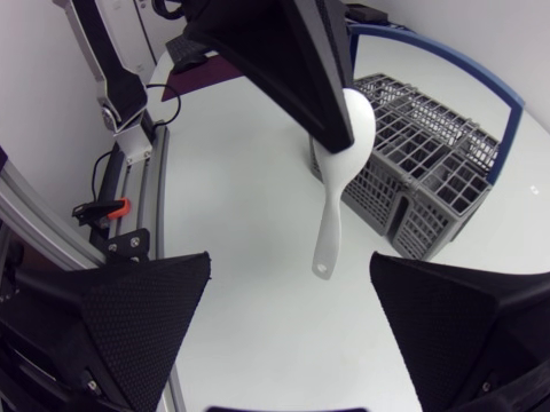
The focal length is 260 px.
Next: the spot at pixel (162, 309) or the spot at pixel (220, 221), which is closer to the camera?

The spot at pixel (162, 309)

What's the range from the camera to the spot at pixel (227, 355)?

Around 25.1 cm

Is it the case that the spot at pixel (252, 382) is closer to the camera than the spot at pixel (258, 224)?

Yes

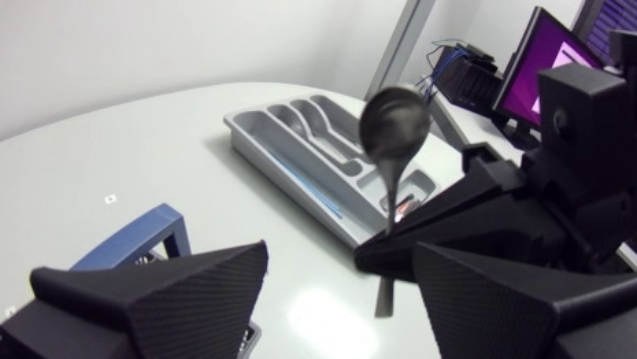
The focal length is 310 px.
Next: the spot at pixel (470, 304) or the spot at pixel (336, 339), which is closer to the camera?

The spot at pixel (470, 304)

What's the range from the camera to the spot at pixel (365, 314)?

Around 37.9 cm

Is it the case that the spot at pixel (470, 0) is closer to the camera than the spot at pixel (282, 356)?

No

